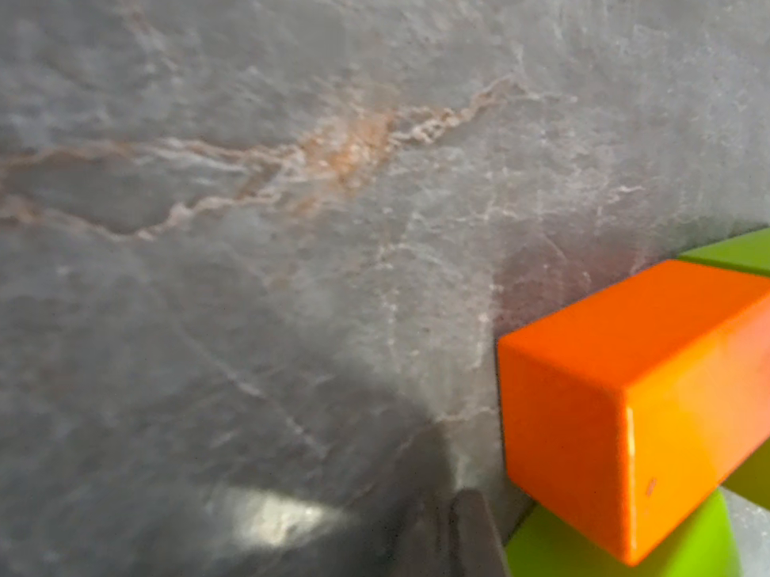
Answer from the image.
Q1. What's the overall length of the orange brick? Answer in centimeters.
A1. 6.4 cm

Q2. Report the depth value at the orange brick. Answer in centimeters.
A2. 8.3 cm

